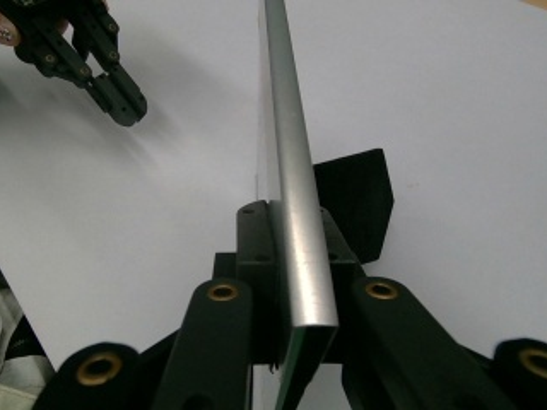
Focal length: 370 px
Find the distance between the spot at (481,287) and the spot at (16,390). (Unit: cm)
35.0 cm or so.
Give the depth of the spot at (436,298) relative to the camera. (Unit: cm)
About 23.4 cm from the camera.
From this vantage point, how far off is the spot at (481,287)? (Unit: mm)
I'd estimate 236 mm.
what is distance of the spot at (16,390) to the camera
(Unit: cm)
Roughly 28.2 cm.
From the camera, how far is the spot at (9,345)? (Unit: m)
I'd estimate 0.325 m.
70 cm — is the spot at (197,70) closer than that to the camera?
Yes
